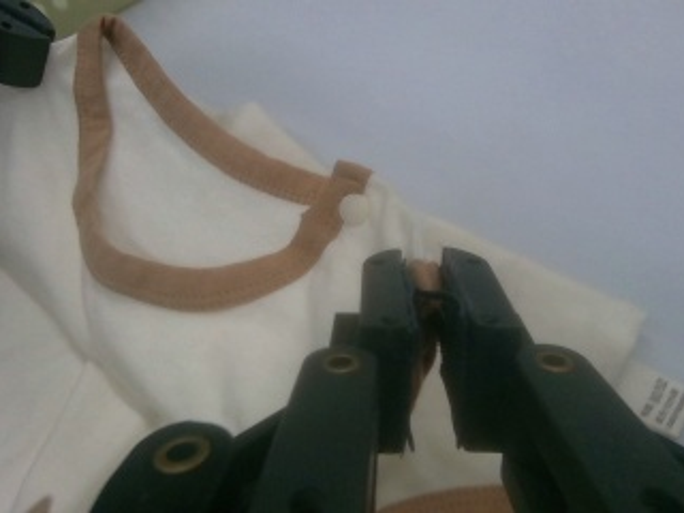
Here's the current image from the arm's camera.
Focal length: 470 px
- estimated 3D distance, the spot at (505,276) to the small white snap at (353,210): 2.4 inches
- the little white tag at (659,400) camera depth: 5.2 inches
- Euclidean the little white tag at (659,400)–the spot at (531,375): 4.0 inches
